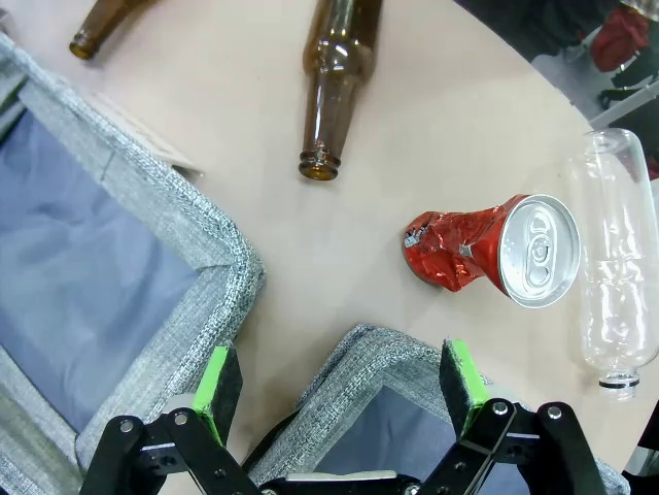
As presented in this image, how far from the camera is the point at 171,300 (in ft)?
0.754

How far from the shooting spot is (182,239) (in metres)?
0.206

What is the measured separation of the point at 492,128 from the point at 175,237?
267 millimetres

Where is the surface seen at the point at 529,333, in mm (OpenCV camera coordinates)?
(164, 64, 272)

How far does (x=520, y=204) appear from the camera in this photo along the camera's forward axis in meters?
0.146

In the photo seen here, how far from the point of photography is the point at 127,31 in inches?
10.18

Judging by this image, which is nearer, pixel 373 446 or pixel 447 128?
pixel 373 446

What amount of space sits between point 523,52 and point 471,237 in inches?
10.90

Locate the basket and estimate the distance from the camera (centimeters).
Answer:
[397, 357], 16.3 centimeters

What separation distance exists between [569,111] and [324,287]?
309 millimetres

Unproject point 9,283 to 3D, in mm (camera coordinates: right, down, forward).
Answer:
(-248, 22, 211)

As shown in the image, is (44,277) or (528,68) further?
(528,68)

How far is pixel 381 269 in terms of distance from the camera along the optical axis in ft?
0.859

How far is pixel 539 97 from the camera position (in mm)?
306

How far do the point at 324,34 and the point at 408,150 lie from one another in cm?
10.8

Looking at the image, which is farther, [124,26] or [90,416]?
[124,26]

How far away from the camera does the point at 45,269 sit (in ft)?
0.719

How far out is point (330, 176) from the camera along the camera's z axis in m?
0.239
